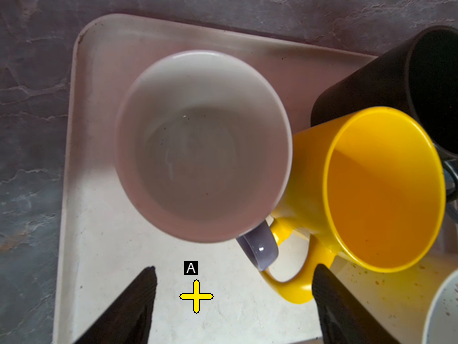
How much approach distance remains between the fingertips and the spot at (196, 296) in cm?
4.9 centimeters.

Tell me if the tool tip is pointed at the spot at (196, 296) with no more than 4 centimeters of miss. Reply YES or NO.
NO.

